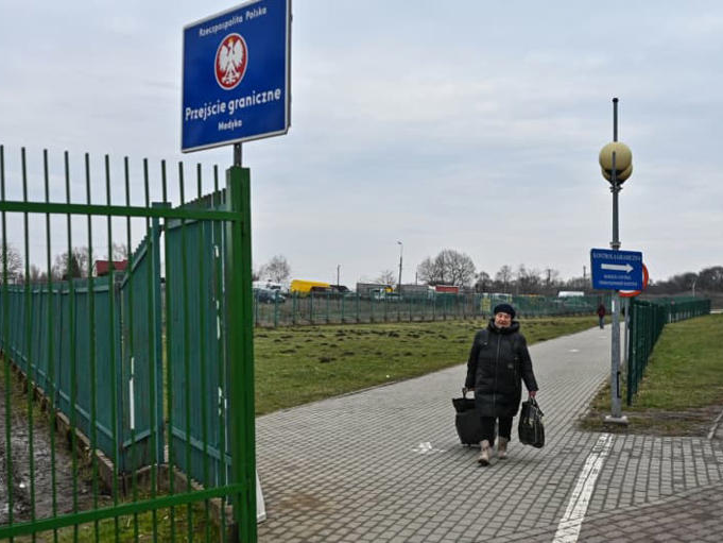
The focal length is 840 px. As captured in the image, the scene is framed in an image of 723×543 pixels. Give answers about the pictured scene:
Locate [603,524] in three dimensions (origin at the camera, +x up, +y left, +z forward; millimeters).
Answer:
(-1824, -1747, 6056)

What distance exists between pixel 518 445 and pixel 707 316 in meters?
62.5

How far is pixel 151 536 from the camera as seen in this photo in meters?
5.75

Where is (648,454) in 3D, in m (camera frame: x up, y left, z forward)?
(-1.90, -2.98, 8.74)

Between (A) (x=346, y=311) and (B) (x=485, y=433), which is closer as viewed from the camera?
(B) (x=485, y=433)

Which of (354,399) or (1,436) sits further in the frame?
(354,399)

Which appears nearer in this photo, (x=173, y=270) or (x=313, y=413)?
(x=173, y=270)

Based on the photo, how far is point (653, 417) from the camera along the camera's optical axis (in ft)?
37.9

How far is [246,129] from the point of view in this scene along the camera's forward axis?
5.74m

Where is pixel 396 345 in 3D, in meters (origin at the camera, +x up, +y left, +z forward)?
(-2.50, -1.18, 28.17)

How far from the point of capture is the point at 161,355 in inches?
264

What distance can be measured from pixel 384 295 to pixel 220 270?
45466 mm

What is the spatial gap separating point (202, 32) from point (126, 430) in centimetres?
349

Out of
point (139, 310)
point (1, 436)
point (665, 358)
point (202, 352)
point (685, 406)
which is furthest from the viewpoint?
point (665, 358)

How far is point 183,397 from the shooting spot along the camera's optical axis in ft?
21.0

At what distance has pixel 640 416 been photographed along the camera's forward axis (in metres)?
11.7

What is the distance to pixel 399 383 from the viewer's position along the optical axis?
16704mm

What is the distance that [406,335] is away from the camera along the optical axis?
35282 millimetres

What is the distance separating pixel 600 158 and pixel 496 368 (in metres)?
4.23

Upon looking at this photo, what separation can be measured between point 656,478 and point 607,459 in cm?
98

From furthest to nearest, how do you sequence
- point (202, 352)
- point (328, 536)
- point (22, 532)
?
point (328, 536) → point (202, 352) → point (22, 532)

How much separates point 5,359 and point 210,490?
1433mm

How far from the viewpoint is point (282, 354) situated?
76.9 ft
